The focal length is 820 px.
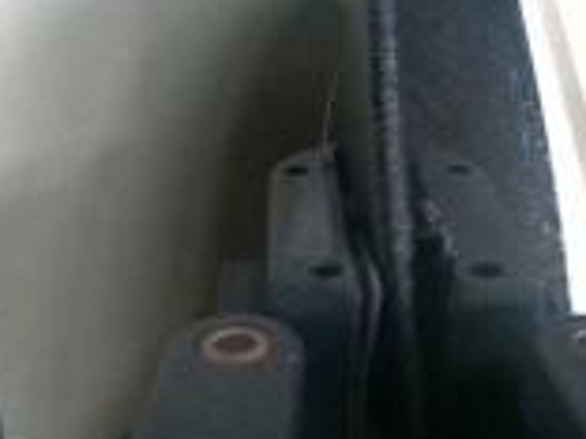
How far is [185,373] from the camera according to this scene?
0.229 ft

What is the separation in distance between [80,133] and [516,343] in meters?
0.076

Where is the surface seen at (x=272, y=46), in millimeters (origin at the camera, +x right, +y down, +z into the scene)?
(-5, -37, 175)

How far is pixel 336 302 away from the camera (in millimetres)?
83

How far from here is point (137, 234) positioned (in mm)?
132

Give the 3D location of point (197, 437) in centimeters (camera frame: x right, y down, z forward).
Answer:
(-0.7, 1.6, 6.2)

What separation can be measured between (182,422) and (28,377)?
0.054 m

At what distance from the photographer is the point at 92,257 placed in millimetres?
123

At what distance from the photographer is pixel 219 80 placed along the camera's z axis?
0.158 m

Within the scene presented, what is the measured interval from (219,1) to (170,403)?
11.3 cm

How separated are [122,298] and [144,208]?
1.6cm

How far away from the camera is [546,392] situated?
6.9cm

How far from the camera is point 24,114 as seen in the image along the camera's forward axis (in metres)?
0.118

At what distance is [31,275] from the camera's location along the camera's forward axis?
11.4 cm

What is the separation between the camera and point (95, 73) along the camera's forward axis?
5.15 inches

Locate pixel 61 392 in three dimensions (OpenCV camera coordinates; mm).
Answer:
(-32, 24, 114)
